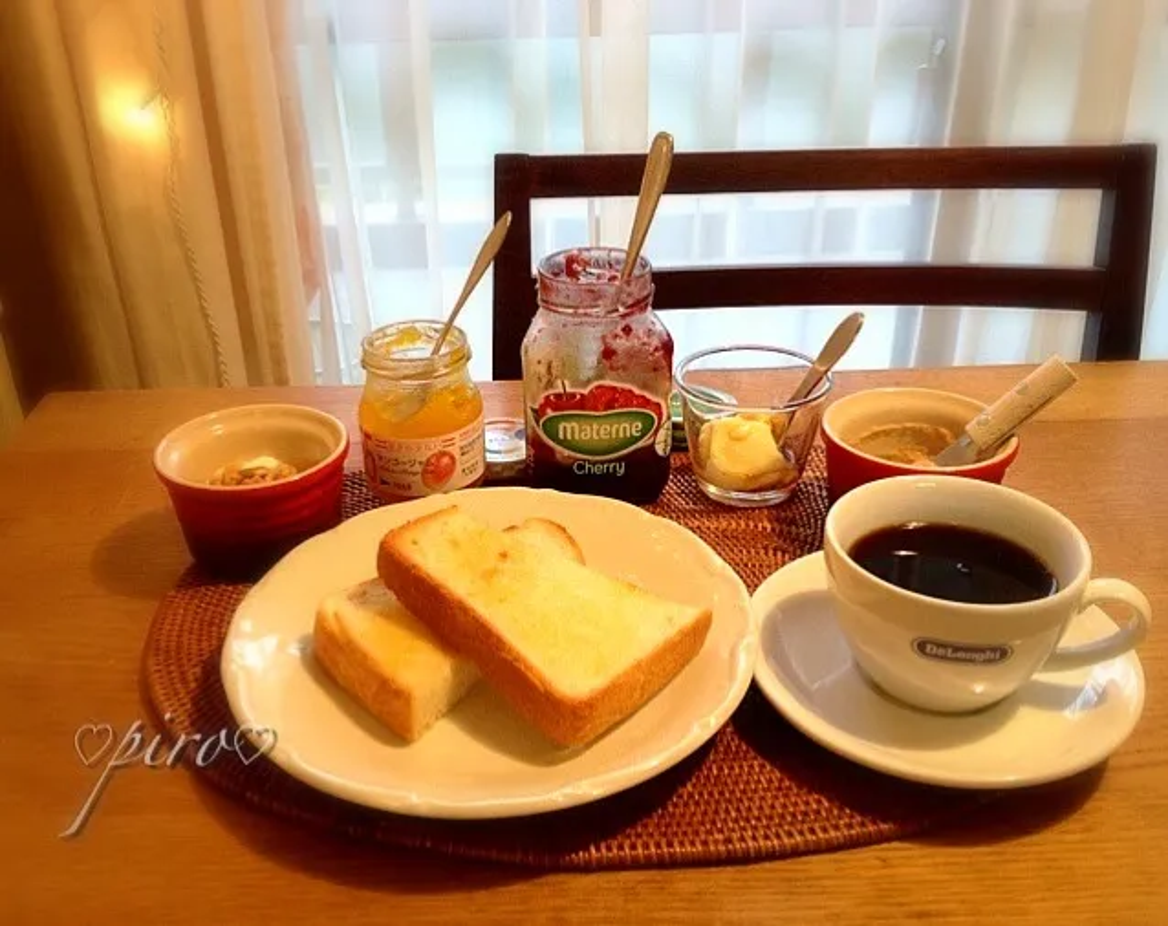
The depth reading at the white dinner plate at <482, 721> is 66.9 cm.
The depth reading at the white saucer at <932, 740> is 65.7 cm.
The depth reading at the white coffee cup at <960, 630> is 63.0 cm.
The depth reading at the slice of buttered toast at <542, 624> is 67.8 cm.
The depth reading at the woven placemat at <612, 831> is 62.9 cm.
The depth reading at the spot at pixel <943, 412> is 83.9 cm.
